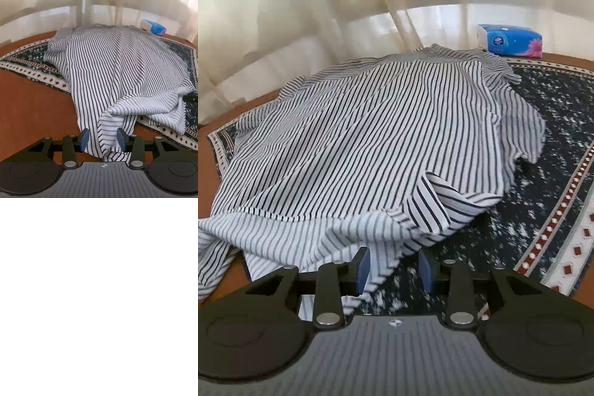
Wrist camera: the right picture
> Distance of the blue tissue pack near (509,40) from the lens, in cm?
32 cm
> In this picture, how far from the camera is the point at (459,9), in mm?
350 mm
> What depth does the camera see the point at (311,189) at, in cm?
26 cm
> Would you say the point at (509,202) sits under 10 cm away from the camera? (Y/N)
N
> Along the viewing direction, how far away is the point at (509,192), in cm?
20 cm
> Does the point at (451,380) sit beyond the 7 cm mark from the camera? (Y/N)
N
